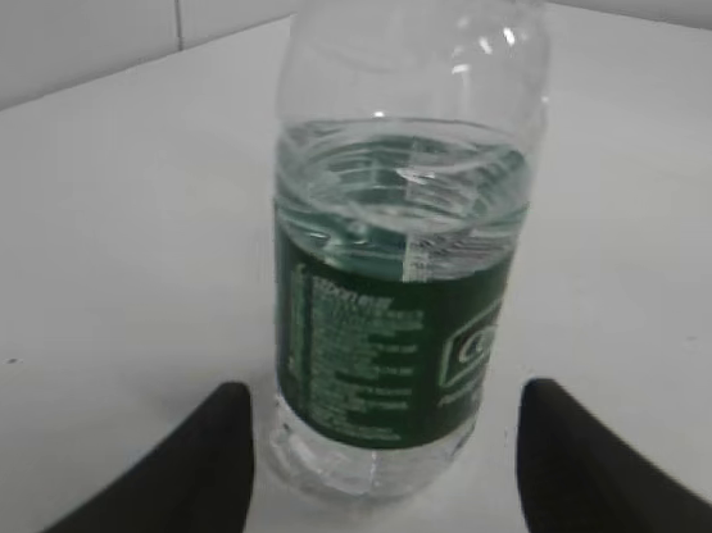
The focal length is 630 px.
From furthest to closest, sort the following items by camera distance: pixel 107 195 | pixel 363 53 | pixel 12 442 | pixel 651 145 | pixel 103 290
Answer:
pixel 363 53
pixel 651 145
pixel 107 195
pixel 103 290
pixel 12 442

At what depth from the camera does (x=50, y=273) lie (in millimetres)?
249

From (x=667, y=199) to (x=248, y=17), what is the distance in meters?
0.338

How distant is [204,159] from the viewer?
333 mm

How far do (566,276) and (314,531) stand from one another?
0.158 metres

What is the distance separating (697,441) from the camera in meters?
0.201

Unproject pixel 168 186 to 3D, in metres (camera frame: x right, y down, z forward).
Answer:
(-0.091, -0.039, 0.309)

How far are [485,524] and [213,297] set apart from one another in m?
0.129

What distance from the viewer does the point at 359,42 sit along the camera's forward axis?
0.501 metres

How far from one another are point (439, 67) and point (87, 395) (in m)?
0.371

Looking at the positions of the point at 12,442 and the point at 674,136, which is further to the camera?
the point at 674,136

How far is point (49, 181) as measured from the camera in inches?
11.93

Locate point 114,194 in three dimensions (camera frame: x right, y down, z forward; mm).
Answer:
(-113, -34, 299)

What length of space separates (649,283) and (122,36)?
0.346 meters

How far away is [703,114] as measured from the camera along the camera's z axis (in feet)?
1.441

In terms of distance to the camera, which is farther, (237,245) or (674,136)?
(674,136)

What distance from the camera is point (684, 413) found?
210 millimetres

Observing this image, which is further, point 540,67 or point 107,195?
point 540,67

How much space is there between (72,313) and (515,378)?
0.158 m

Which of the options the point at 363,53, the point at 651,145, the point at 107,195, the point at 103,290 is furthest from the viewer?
the point at 363,53

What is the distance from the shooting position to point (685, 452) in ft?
0.646

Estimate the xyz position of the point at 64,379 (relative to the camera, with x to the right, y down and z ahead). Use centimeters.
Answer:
(-9.2, 3.6, 20.6)

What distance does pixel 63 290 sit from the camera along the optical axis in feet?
0.793
